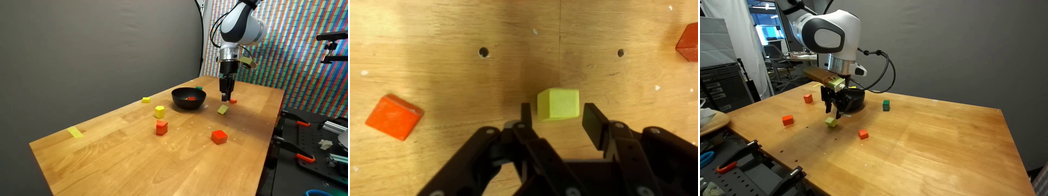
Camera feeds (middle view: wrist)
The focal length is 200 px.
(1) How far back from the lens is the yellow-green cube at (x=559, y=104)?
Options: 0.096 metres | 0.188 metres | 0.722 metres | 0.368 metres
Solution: 0.188 metres
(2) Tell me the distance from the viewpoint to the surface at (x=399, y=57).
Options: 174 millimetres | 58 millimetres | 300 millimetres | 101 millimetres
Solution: 174 millimetres
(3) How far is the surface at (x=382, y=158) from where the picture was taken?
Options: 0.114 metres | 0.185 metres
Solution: 0.185 metres
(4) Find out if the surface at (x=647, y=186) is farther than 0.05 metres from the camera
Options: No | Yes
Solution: Yes
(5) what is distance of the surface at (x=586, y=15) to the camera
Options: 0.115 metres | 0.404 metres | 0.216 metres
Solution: 0.216 metres
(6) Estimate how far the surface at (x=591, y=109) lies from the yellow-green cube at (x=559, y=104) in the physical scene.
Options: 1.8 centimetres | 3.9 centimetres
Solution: 3.9 centimetres
